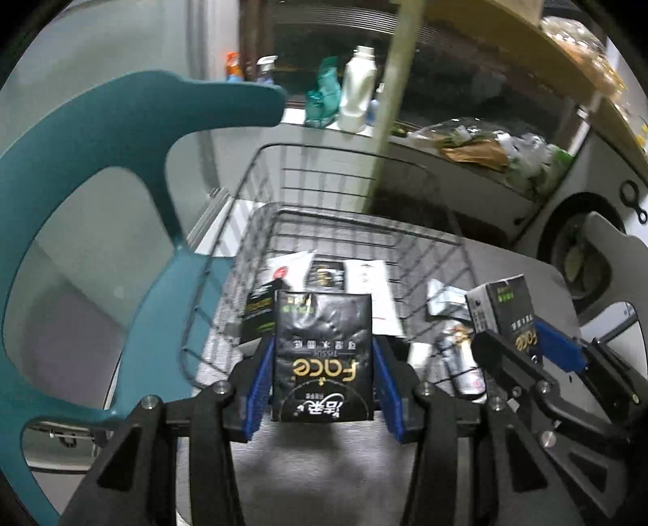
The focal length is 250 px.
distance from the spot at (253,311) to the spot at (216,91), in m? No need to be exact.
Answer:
About 0.25 m
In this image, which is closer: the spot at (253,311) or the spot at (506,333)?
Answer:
The spot at (506,333)
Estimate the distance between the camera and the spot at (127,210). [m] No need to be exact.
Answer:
About 0.49 m
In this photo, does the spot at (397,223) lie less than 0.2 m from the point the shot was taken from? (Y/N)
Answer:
N
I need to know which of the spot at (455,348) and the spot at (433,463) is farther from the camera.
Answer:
The spot at (455,348)
